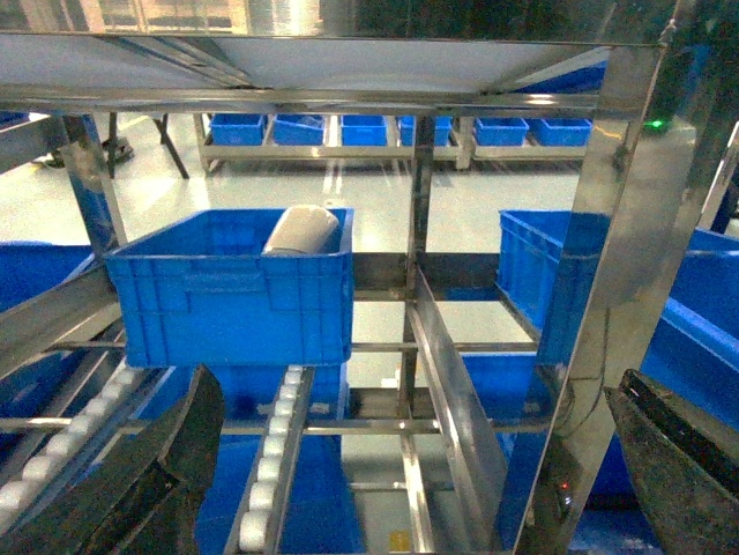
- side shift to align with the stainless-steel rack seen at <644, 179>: 9.8 cm right
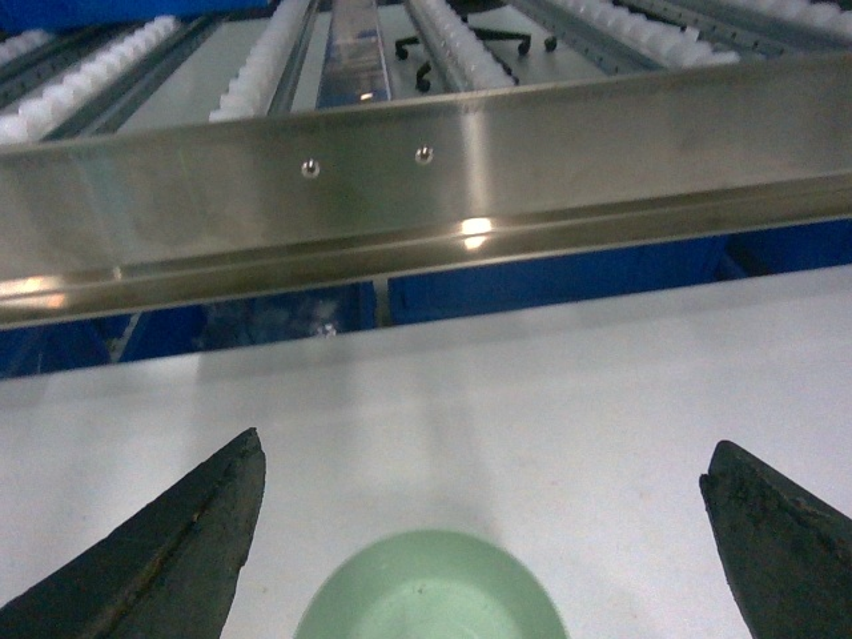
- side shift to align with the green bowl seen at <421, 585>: 1.7 cm left
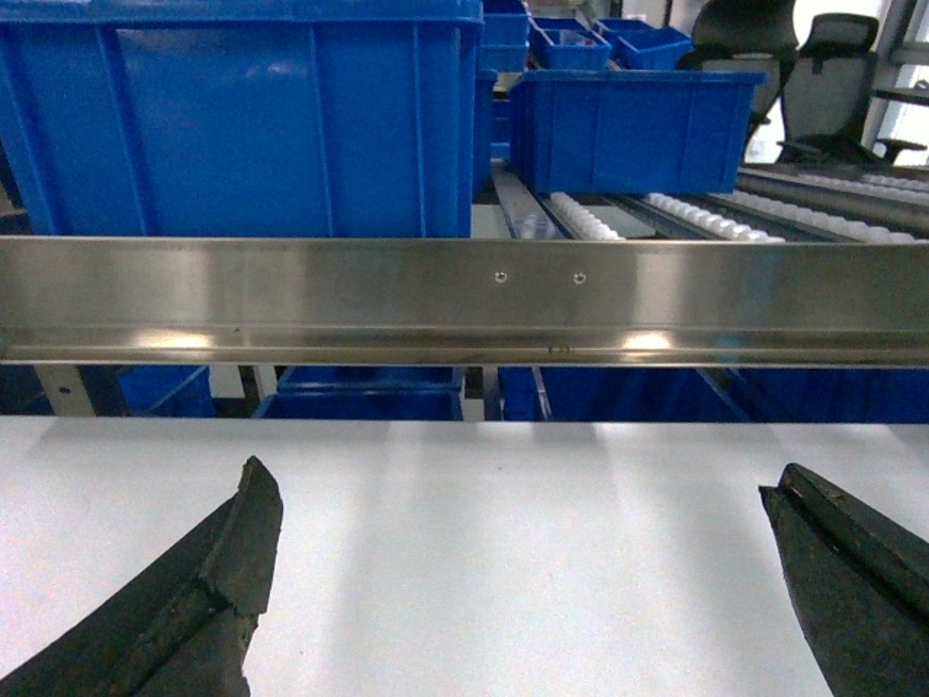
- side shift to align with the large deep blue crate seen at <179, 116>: 20.6 cm left
